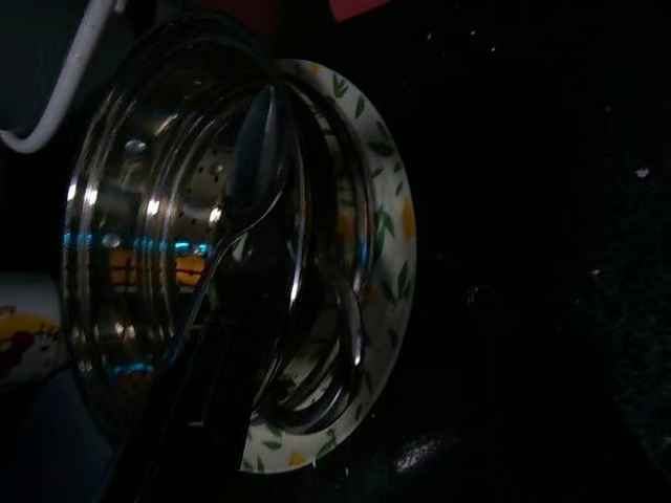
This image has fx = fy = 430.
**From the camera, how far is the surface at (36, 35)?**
Along the camera's viewing axis, the surface at (36, 35) is 25.2 centimetres out.

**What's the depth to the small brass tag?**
I can't find the small brass tag in this picture.

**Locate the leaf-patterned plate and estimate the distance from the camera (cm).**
(393, 262), 14.1 centimetres

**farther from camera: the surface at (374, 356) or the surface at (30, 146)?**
For the surface at (374, 356) versus the surface at (30, 146), the deeper object is the surface at (30, 146).

